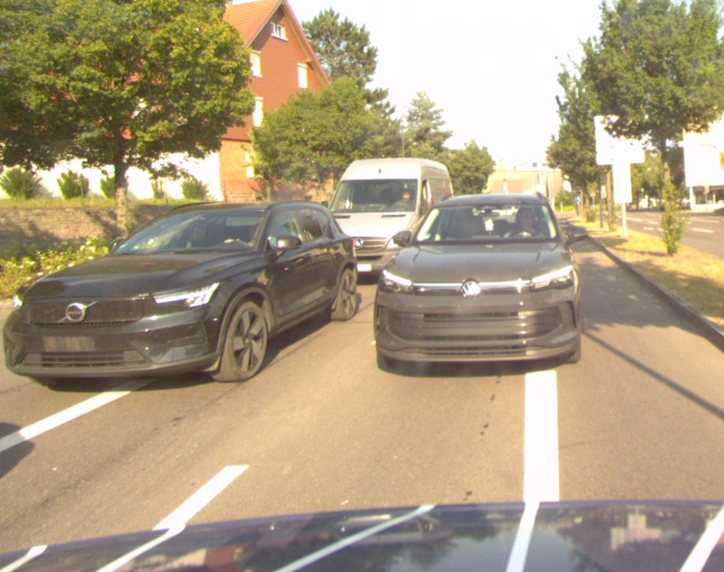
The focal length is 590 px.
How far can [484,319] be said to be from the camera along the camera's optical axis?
4.71m

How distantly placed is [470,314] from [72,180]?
88.8 ft

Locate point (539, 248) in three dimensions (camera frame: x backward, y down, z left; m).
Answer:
(-6.72, -0.41, -2.10)

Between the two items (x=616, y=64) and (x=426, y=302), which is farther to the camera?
(x=616, y=64)

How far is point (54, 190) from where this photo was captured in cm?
2871

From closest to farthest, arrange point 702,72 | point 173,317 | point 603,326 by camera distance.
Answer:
point 173,317 < point 603,326 < point 702,72

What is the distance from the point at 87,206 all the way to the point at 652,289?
2291cm

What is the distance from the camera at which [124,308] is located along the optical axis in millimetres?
5456

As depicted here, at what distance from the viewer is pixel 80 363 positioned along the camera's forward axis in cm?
533

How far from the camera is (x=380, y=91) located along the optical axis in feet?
144

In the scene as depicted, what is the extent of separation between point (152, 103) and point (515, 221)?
13.3 metres

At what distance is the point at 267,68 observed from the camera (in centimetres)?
3702

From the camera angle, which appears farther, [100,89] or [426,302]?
[100,89]

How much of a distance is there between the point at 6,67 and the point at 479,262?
43.4 feet

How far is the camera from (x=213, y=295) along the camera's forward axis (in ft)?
18.5

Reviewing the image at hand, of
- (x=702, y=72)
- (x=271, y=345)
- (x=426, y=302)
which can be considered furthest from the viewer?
(x=702, y=72)

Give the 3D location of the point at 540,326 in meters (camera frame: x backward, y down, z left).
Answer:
(-4.58, 0.34, -1.42)

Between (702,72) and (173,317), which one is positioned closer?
(173,317)

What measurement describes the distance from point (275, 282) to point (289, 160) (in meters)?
19.9

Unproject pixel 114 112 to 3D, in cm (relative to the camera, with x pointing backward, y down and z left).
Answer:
(-1629, -431, 569)

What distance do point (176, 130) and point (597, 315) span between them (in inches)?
542

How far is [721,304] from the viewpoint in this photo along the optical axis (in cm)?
715

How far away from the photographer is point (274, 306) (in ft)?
21.2
